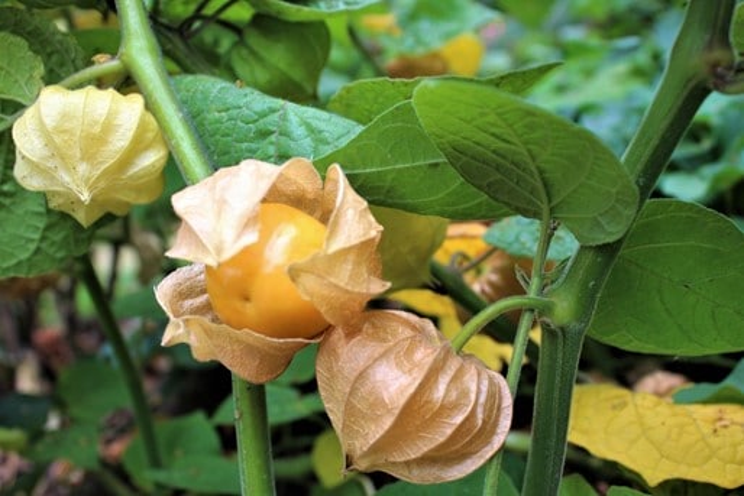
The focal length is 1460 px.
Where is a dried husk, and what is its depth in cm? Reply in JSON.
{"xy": [238, 227], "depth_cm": 23.1}
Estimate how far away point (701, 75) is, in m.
0.233
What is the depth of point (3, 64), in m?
0.307
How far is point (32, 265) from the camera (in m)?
0.319
